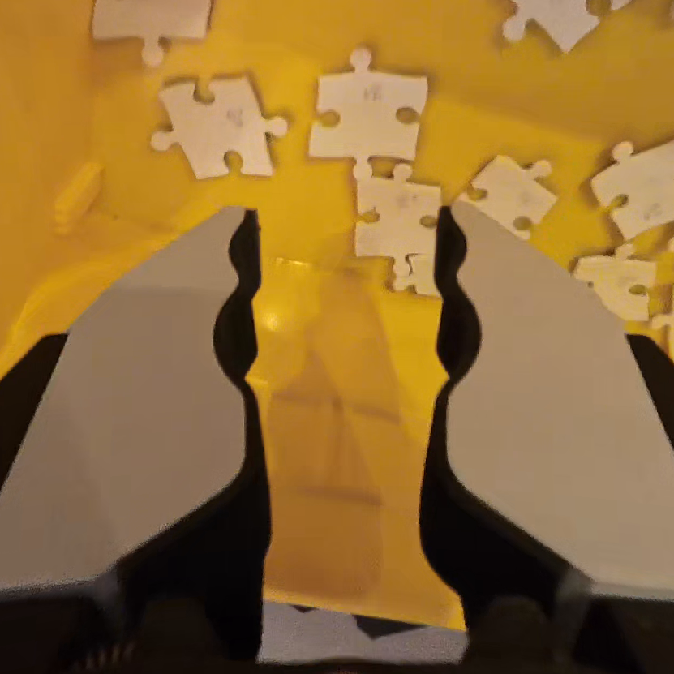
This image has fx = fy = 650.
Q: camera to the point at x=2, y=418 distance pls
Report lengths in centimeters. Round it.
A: ~8 centimeters.
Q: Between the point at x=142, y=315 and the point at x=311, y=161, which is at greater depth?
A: The point at x=311, y=161.
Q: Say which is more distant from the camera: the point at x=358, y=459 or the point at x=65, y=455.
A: The point at x=358, y=459.
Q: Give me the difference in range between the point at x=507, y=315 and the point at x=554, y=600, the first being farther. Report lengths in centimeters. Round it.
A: ~3 centimeters.
